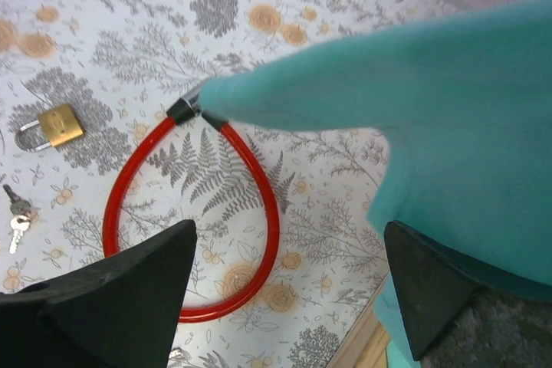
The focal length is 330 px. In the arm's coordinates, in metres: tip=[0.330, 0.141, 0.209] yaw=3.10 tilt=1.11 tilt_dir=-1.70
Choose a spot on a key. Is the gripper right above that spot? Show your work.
Key: pixel (19, 222)
Spot straight below the gripper: (258, 248)
Error right in the picture ≈ -0.227 m
Error up in the picture ≈ 0.023 m
Picture right, in the arm's axes = (cos(yaw), sin(yaw)) = (cos(3.10), sin(3.10)) = (-0.999, 0.042)
Picture up, in the arm's axes = (-sin(yaw), cos(yaw)) = (-0.042, -0.999)
Move = error right * picture right + error up * picture up = -0.227 * (-0.999, 0.042) + 0.023 * (-0.042, -0.999) = (0.226, -0.033) m
New position = tip + move = (0.330, 0.141) + (0.226, -0.033) = (0.556, 0.108) m
Distance to move = sqrt(0.226^2 + (-0.033)^2) = 0.228 m
Lined up (within 0.02 m)? 0.228 >= 0.02, so no
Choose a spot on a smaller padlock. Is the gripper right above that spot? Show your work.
Smaller padlock: pixel (57, 120)
Spot straight below the gripper: (258, 248)
Error right in the picture ≈ -0.201 m
Error up in the picture ≈ 0.122 m
Picture right, in the arm's axes = (cos(yaw), sin(yaw)) = (cos(3.10), sin(3.10)) = (-0.999, 0.042)
Picture up, in the arm's axes = (-sin(yaw), cos(yaw)) = (-0.042, -0.999)
Move = error right * picture right + error up * picture up = -0.201 * (-0.999, 0.042) + 0.122 * (-0.042, -0.999) = (0.196, -0.130) m
New position = tip + move = (0.330, 0.141) + (0.196, -0.130) = (0.526, 0.011) m
Distance to move = sqrt(0.196^2 + (-0.130)^2) = 0.235 m
Lined up (within 0.02 m)? 0.235 >= 0.02, so no
